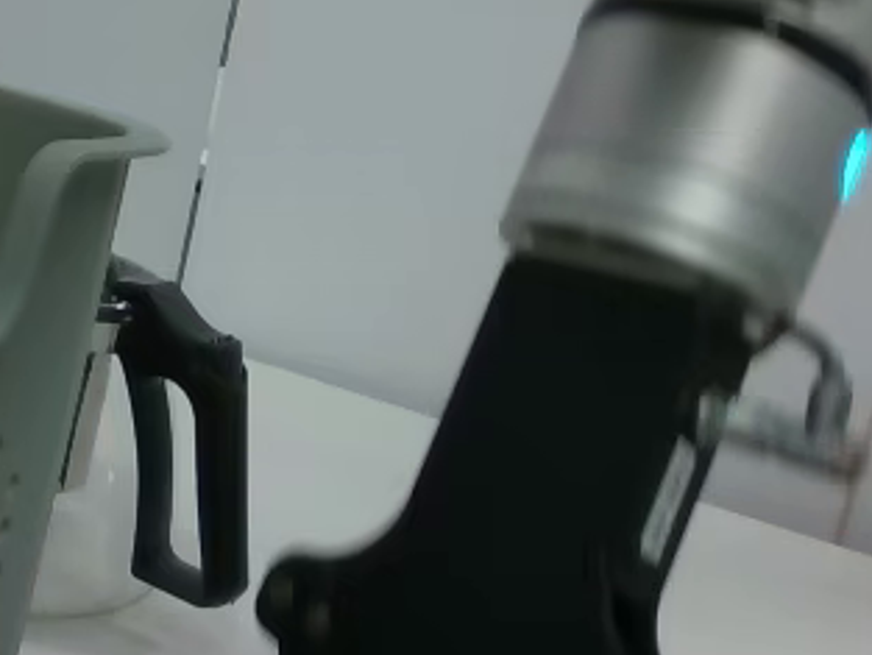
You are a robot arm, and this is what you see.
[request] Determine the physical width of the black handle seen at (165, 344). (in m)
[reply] 0.040 m
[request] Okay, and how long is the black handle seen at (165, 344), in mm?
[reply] 109 mm
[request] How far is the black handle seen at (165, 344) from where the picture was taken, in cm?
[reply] 55.9 cm
